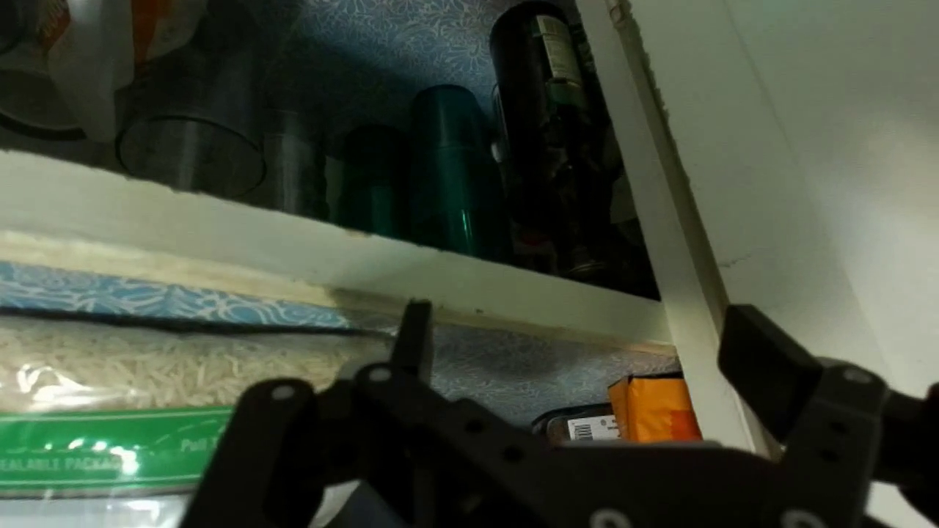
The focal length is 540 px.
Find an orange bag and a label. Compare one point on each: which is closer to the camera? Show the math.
Orange bag: pixel (650, 400), depth ≈ 30.1 cm
Label: pixel (108, 449), depth ≈ 13.4 cm
Depths: 13.4 < 30.1
Answer: label
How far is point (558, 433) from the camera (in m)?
0.37
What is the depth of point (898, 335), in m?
0.18
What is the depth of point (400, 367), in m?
0.12
